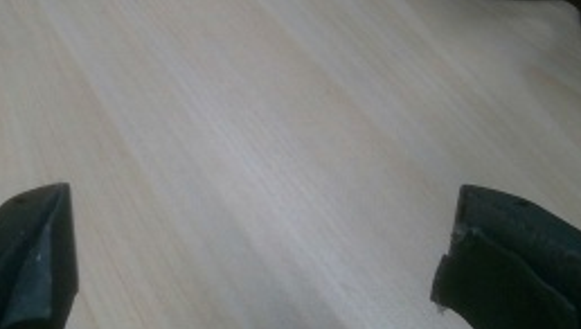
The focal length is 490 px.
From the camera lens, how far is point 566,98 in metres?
0.198

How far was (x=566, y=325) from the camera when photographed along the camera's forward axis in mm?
74

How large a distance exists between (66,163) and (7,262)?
0.371 feet

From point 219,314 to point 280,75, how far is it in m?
0.096

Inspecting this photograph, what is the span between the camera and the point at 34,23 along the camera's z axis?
0.203 metres

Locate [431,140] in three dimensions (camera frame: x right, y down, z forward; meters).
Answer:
(0.049, -0.008, 0.184)

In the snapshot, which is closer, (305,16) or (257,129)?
(257,129)

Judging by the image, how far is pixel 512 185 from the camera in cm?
17.6

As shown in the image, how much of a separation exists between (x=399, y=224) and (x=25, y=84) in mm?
153

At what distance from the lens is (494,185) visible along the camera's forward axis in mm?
176

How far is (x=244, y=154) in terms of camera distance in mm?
176

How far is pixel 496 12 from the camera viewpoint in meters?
0.220

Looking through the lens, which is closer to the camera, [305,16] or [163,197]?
[163,197]

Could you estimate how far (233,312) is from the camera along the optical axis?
14.7 centimetres

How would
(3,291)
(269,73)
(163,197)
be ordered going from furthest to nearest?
(269,73), (163,197), (3,291)

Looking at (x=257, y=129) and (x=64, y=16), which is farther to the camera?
(x=64, y=16)

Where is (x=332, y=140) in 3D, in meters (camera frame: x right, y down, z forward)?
(0.014, -0.008, 0.181)

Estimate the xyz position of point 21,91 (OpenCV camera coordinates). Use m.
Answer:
(-0.108, -0.030, 0.184)

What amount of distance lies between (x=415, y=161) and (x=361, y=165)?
0.062 feet

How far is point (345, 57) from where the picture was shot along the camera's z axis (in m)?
0.202

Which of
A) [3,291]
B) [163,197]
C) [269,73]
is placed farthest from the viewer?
[269,73]

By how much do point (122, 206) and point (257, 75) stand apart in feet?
0.243
